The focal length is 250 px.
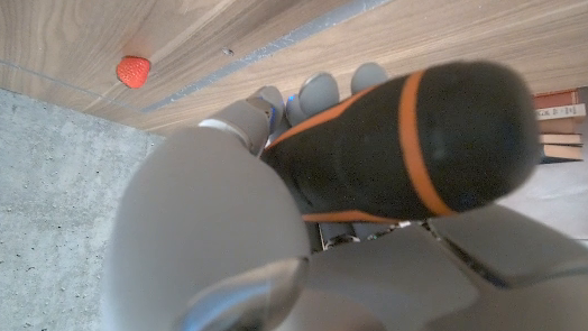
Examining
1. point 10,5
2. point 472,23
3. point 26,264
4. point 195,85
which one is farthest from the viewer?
point 26,264

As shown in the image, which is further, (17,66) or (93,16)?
(17,66)

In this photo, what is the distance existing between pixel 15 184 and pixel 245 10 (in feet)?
2.487

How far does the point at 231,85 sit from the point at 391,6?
28.3cm

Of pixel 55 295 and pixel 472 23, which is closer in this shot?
pixel 472 23

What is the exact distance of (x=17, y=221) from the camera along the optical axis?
23.96 inches

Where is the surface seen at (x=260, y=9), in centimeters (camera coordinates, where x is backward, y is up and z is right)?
(-26.8, 14.9, -3.5)

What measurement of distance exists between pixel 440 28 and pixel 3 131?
924mm

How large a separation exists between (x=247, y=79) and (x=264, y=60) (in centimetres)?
6.9

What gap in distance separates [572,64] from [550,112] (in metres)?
0.068

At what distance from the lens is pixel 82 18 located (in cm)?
31.2

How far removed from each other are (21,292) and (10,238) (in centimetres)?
13.3

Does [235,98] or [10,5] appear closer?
[10,5]

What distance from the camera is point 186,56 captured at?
368 mm

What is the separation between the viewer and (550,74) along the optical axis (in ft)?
1.034

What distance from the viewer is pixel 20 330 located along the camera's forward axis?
607 millimetres

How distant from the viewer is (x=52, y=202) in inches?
25.95

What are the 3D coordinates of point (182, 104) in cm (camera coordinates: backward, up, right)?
(-56.0, 12.4, -25.1)

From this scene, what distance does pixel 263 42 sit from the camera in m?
0.318

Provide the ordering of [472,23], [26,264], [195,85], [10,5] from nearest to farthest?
1. [472,23]
2. [10,5]
3. [195,85]
4. [26,264]

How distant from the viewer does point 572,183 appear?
31.3 cm

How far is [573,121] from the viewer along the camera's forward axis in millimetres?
326

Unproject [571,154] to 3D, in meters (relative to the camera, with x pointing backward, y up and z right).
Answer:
(-0.319, 0.012, 0.342)
